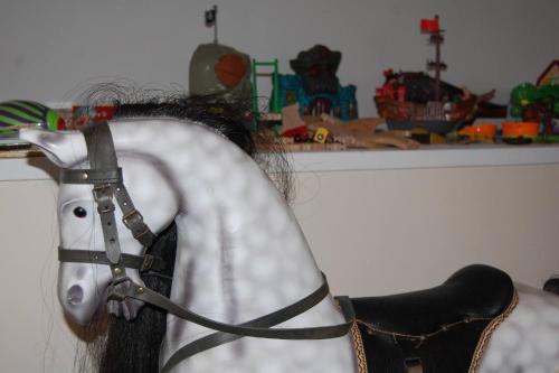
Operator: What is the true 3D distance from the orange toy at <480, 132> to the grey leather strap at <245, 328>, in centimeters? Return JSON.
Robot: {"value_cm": 133.7}
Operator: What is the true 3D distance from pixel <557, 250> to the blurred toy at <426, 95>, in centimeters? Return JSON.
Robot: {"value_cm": 61.5}
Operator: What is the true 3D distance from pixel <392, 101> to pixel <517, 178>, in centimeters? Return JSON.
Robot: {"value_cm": 48.7}
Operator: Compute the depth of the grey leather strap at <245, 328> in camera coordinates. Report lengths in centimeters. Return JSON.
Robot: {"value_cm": 147.3}
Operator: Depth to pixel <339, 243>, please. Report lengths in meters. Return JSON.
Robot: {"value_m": 2.181}
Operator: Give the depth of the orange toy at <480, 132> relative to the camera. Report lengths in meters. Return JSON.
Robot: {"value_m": 2.571}
